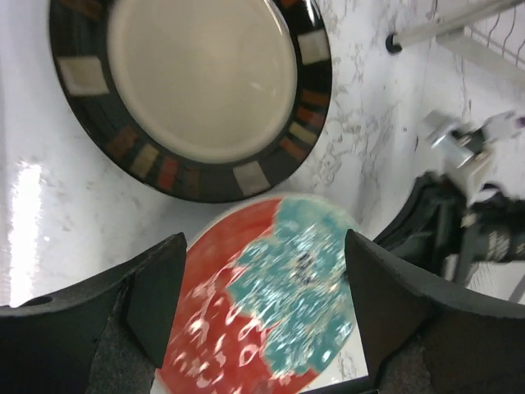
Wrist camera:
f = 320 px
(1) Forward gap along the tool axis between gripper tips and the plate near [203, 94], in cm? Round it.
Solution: Still 15cm.
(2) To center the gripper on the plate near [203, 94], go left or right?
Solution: left
